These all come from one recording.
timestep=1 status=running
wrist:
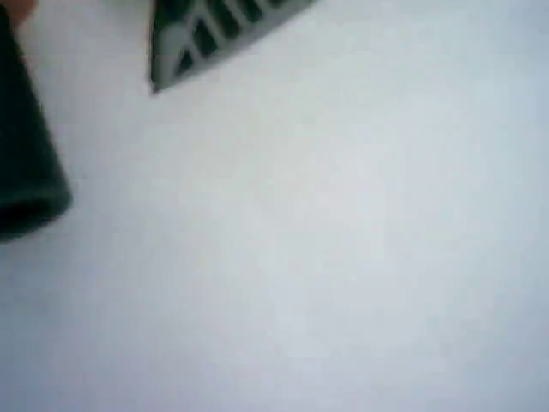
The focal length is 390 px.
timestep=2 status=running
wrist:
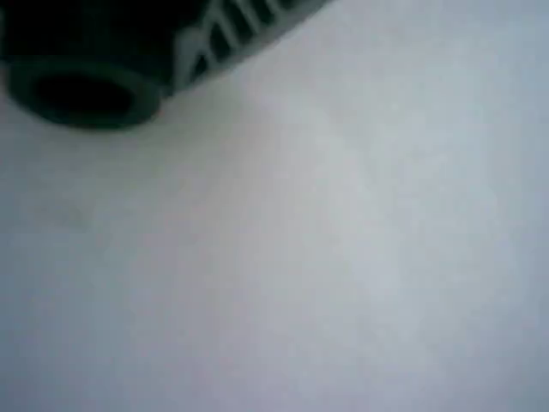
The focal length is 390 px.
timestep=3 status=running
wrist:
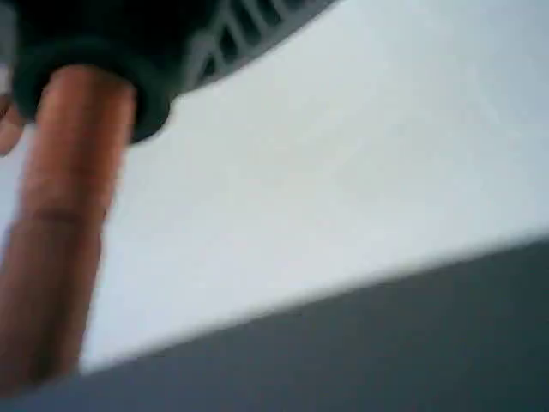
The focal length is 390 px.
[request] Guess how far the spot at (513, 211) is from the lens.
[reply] 10.9 inches, roughly.
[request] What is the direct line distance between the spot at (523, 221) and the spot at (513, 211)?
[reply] That's roughly 0.4 inches.
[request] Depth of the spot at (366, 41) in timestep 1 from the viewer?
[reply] 5.6 inches or so.
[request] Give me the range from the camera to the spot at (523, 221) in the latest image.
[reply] Approximately 10.7 inches.
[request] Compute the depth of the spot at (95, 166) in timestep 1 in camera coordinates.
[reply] Roughly 6.0 inches.
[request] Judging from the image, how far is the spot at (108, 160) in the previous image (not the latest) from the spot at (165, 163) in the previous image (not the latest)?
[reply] They're about 0.7 inches apart.
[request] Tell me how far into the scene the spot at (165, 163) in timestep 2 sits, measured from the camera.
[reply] 4.7 inches, roughly.
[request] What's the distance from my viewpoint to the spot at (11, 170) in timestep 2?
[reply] 4.7 inches, roughly.
